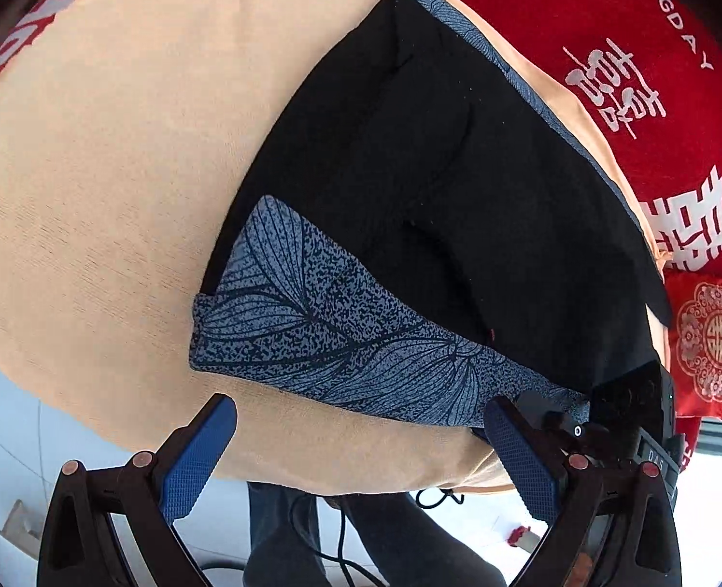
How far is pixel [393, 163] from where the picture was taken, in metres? 0.11 metres
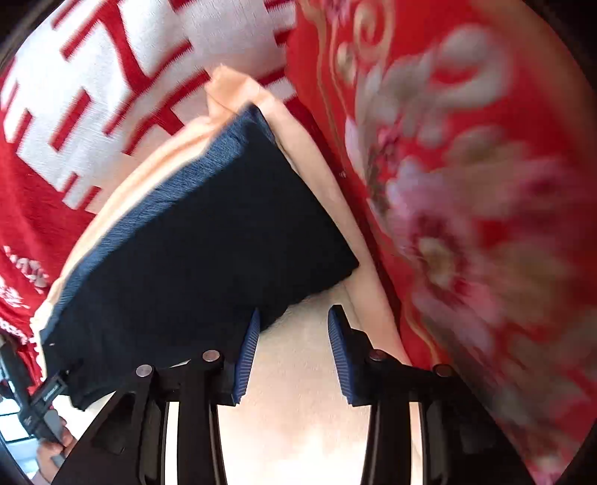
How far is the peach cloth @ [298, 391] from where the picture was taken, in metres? 0.13 metres
